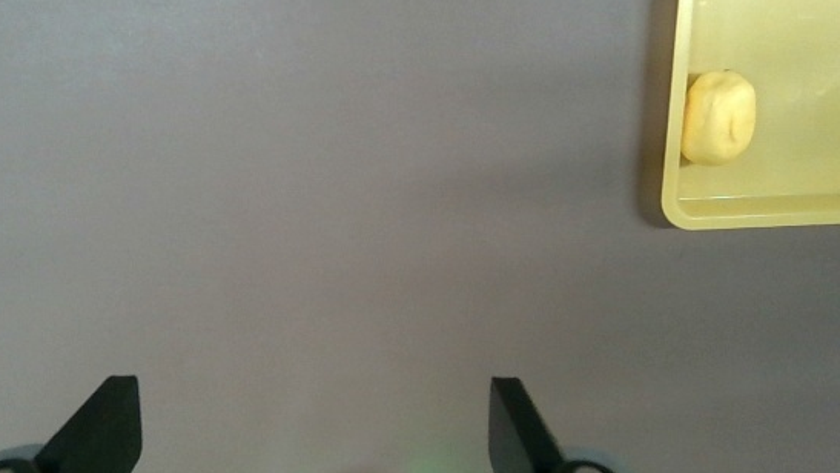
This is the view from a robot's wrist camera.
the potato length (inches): 3.5
